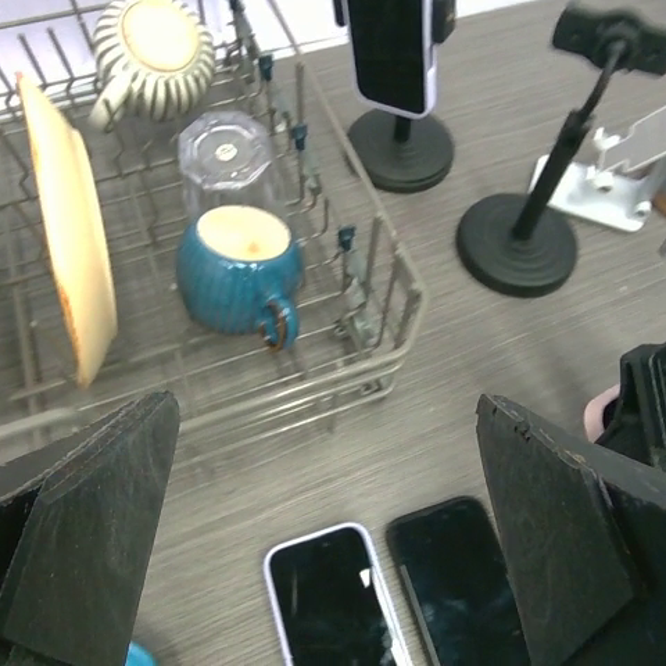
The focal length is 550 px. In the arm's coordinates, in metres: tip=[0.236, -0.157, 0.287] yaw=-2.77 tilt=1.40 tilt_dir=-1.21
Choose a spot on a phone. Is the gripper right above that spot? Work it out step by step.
Phone: at (328, 590)
Spot straight below the gripper: (317, 550)
Offset right in the image ≈ 0.007 m
Offset up in the image ≈ -0.025 m
Image right, in the arm's axes = (cos(yaw), sin(yaw)) = (cos(-2.77), sin(-2.77)) = (-0.932, -0.363)
Image up, in the arm's axes = (-sin(yaw), cos(yaw)) = (0.363, -0.932)
Move = offset right * image right + offset up * image up = 0.007 * (-0.932, -0.363) + (-0.025) * (0.363, -0.932) = (-0.016, 0.021) m
Goal = tip + move = (0.236, -0.157) + (-0.016, 0.021) = (0.220, -0.136) m
Distance to move = sqrt((-0.016)^2 + 0.021^2) = 0.026 m
Lined up (within 0.02 m)? 0.026 >= 0.02, so no
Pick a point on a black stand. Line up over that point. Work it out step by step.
Black stand: at (408, 156)
Spot straight below the gripper: (317, 550)
Offset right in the image ≈ 0.085 m
Offset up in the image ≈ 0.362 m
Image right, in the arm's axes = (cos(yaw), sin(yaw)) = (cos(-2.77), sin(-2.77)) = (-0.932, -0.363)
Image up, in the arm's axes = (-sin(yaw), cos(yaw)) = (0.363, -0.932)
Move = offset right * image right + offset up * image up = 0.085 * (-0.932, -0.363) + 0.362 * (0.363, -0.932) = (0.052, -0.368) m
Goal = tip + move = (0.236, -0.157) + (0.052, -0.368) = (0.288, -0.525) m
Distance to move = sqrt(0.052^2 + (-0.368)^2) = 0.372 m
Lined up before moving (within 0.02 m)? 0.372 >= 0.02, so no
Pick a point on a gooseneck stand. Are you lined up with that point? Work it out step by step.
Gooseneck stand: at (515, 243)
Spot straight below the gripper: (317, 550)
Offset right in the image ≈ 0.174 m
Offset up in the image ≈ 0.255 m
Image right, in the arm's axes = (cos(yaw), sin(yaw)) = (cos(-2.77), sin(-2.77)) = (-0.932, -0.363)
Image up, in the arm's axes = (-sin(yaw), cos(yaw)) = (0.363, -0.932)
Move = offset right * image right + offset up * image up = 0.174 * (-0.932, -0.363) + 0.255 * (0.363, -0.932) = (-0.070, -0.301) m
Goal = tip + move = (0.236, -0.157) + (-0.070, -0.301) = (0.166, -0.458) m
Distance to move = sqrt((-0.070)^2 + (-0.301)^2) = 0.309 m
Lined up (within 0.02 m)? 0.309 >= 0.02, so no
